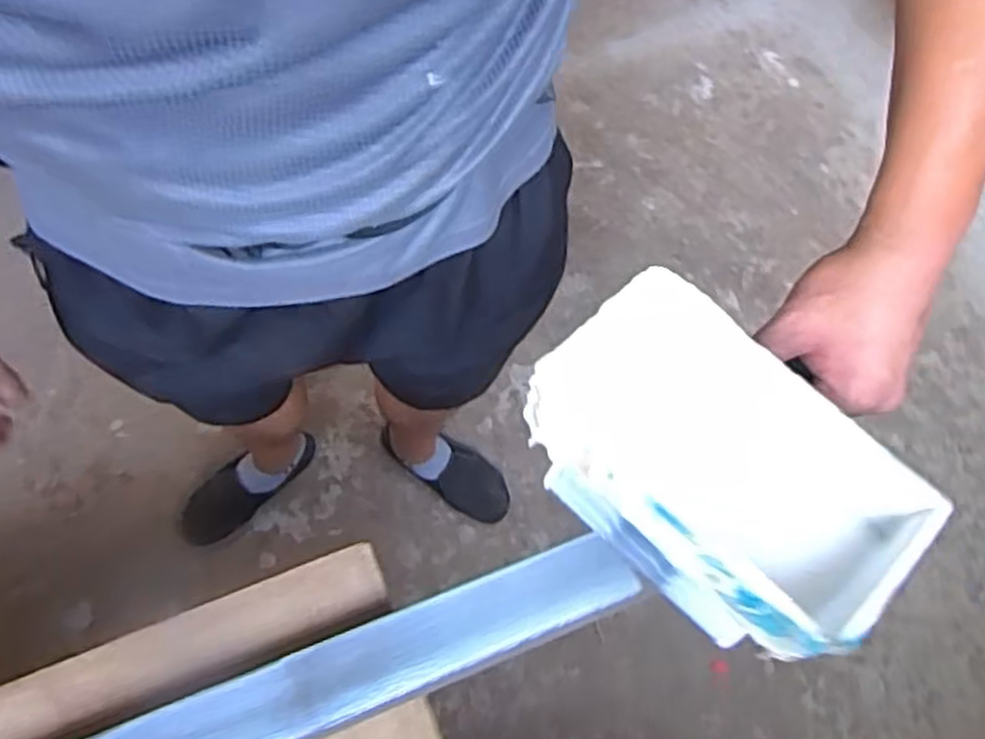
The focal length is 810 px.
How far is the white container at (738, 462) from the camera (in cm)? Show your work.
Opposite edges: (555, 348), (878, 621)
Real size ≈ 23.5 cm
Apparent size = √((878 - 555)² + (621 - 348)²) = 423 px
Depth = focal length · real size / apparent size = 810 · 23.5 / 423 = 45.0 cm
